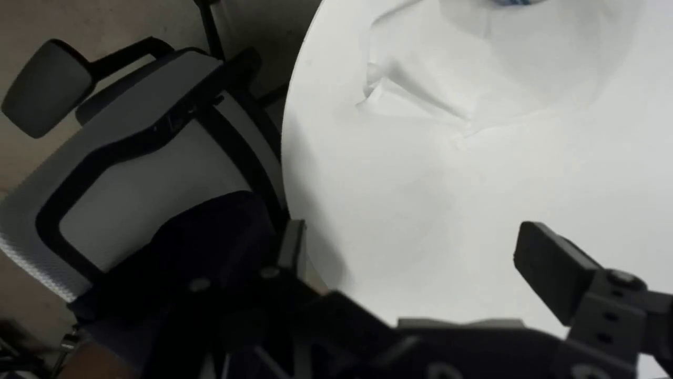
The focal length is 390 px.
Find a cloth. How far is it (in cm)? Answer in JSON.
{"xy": [213, 242], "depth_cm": 42.5}
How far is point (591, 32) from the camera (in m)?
0.37
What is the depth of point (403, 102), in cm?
43.4
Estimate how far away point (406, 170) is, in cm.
55.2
